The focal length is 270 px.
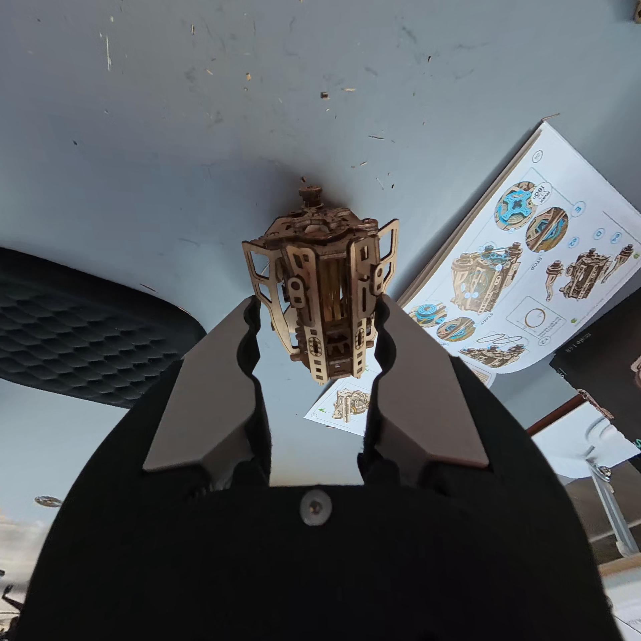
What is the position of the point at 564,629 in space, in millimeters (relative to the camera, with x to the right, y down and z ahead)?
(34, 43, 38)

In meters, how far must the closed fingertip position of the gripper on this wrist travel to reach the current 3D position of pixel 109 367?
0.197

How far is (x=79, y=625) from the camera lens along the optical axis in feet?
0.125

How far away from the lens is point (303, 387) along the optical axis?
0.274 meters

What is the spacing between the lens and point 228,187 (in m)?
0.169

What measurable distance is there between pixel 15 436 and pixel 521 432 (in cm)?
46.3

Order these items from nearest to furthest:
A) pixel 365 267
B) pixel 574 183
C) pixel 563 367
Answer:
pixel 365 267, pixel 574 183, pixel 563 367

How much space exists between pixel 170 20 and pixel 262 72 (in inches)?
1.77

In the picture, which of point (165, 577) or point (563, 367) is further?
point (563, 367)

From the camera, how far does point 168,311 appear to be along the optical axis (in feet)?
0.684

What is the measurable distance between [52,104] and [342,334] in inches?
7.76

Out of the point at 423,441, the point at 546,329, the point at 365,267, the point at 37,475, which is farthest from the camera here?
the point at 37,475

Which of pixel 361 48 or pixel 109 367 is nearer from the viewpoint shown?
pixel 361 48

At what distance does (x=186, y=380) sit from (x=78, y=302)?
6.64 inches

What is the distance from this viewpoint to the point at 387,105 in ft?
0.488

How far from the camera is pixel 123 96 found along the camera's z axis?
0.468 feet

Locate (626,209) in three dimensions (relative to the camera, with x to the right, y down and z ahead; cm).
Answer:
(20.9, -7.5, 18.3)

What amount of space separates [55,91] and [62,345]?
168 millimetres

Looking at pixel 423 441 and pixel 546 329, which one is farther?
pixel 546 329

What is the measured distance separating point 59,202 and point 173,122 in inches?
3.63

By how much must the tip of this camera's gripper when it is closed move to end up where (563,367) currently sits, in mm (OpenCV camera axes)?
(224, 56, 93)

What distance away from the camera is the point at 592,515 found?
2270 mm

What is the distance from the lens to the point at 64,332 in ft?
0.668

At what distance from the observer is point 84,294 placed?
0.188m

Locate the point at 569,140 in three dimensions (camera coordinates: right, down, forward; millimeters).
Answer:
(149, -107, 161)

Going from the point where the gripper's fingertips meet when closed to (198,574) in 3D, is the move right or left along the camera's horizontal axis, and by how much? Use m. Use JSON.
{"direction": "left", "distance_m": 0.018}

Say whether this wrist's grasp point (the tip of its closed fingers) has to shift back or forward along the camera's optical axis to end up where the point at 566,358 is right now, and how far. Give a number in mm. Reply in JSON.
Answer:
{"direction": "forward", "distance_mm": 92}
